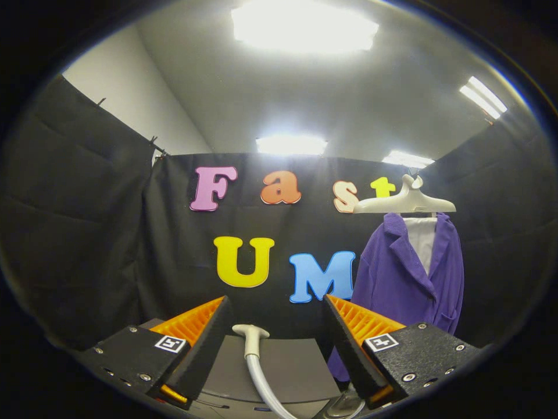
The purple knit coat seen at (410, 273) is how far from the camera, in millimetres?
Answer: 359 millimetres.
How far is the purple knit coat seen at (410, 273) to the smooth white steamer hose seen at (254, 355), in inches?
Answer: 16.7 inches.
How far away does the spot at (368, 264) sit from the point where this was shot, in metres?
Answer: 0.427 metres.
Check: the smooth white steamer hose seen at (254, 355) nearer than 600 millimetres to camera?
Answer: Yep.
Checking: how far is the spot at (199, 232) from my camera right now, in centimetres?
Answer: 94.5 centimetres.
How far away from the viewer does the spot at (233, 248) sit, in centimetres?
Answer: 94.3 centimetres.
